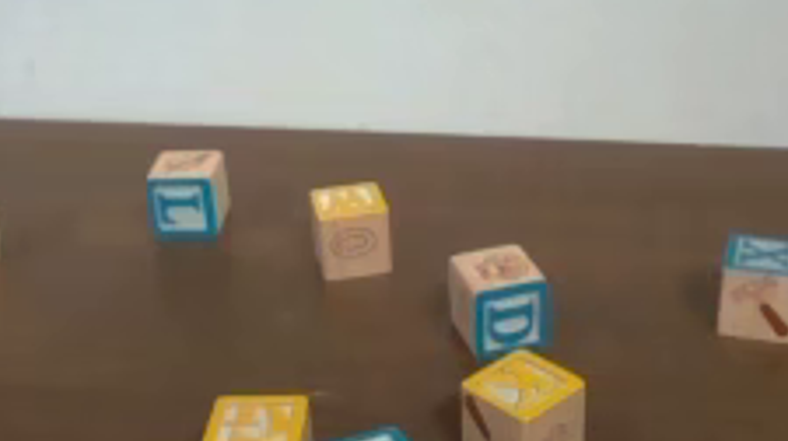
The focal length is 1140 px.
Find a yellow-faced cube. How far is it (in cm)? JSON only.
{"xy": [520, 393], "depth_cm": 37.0}
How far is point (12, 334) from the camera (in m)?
0.46
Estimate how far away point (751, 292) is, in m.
0.44
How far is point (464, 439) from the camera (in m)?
0.39
